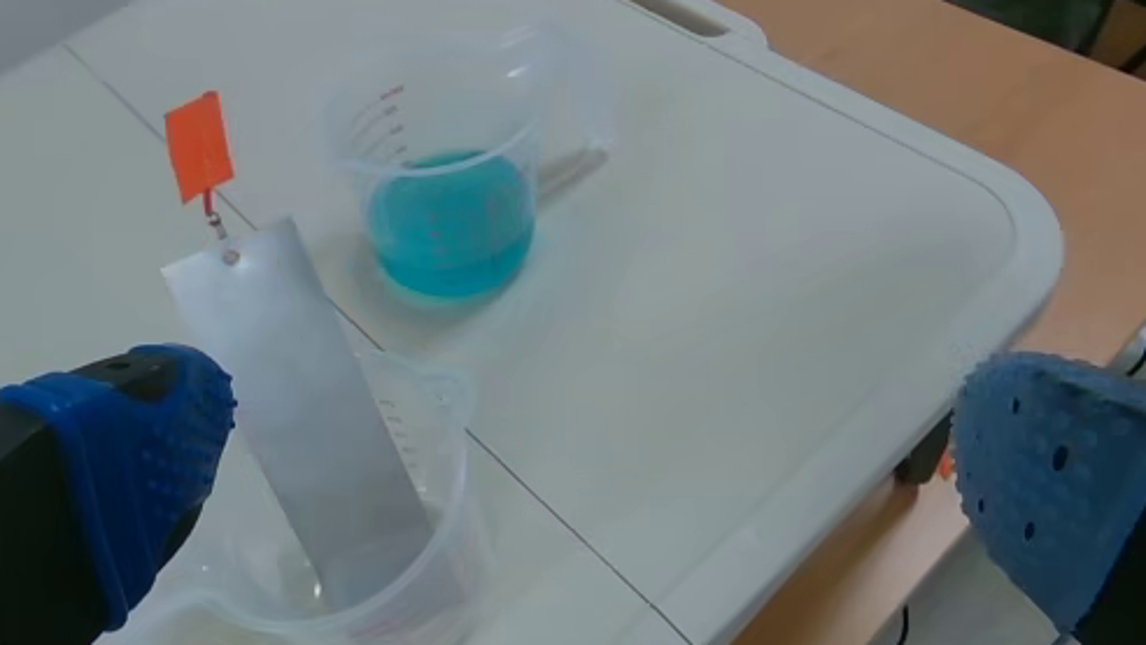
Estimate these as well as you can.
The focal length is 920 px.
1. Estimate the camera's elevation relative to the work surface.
0.332 m
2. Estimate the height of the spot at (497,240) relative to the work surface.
0.030 m
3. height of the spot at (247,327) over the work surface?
0.139 m
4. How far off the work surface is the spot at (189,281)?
0.153 m
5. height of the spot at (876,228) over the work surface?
0.000 m
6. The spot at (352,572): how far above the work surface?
0.064 m
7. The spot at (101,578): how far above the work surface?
0.248 m
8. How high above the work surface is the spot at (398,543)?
0.068 m
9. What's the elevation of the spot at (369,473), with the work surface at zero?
0.091 m
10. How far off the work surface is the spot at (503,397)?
0.000 m
